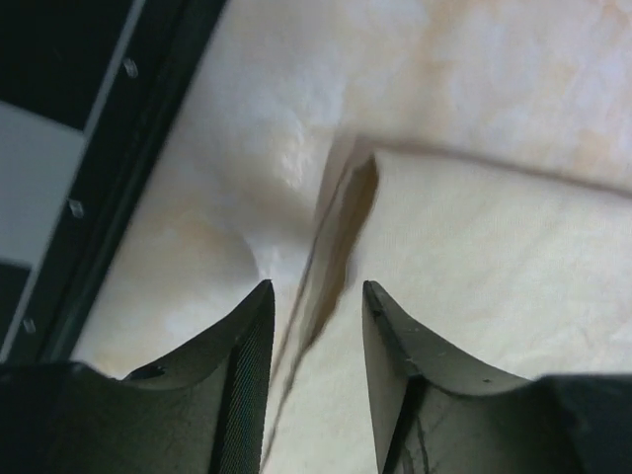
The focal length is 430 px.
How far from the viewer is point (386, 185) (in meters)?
0.16

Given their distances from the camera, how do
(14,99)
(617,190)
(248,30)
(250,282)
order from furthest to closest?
(617,190) > (250,282) > (248,30) > (14,99)

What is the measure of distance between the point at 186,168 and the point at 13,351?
6.7 centimetres

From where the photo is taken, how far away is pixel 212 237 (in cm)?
14.2

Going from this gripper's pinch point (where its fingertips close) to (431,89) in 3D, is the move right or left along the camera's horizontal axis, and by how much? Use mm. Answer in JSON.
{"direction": "right", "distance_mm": 39}

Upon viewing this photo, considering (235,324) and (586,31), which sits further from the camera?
(586,31)

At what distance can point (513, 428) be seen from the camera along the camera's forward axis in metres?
0.04

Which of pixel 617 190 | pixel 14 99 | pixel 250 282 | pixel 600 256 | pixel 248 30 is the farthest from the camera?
pixel 600 256

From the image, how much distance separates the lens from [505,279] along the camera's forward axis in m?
0.22

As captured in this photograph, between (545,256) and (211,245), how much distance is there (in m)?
0.17

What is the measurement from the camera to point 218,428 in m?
0.07

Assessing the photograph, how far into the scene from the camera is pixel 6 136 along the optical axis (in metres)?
0.09

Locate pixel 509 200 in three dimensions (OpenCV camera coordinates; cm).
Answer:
(8.6, -1.6, 19.0)

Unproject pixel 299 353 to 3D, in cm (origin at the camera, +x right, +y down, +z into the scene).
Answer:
(-0.7, 5.0, 18.4)

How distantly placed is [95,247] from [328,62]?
84 mm

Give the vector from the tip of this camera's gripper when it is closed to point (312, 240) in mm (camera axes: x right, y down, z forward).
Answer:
(-2, -18, 9)

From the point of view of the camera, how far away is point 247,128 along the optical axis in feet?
0.42

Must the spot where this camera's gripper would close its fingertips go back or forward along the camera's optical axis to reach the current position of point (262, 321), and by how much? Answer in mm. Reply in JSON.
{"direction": "back", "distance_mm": 38}

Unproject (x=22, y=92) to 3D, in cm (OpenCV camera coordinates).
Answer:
(-6.0, -2.9, 8.6)

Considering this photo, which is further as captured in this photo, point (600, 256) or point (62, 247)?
point (600, 256)

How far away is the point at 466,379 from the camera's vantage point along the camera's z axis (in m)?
0.07

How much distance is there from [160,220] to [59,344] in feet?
0.15

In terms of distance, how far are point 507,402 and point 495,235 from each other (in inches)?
6.64

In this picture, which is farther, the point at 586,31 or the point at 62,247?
the point at 586,31

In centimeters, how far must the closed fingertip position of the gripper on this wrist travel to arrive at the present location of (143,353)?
6.7

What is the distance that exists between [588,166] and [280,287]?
0.16m

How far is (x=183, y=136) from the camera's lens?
12.3 centimetres
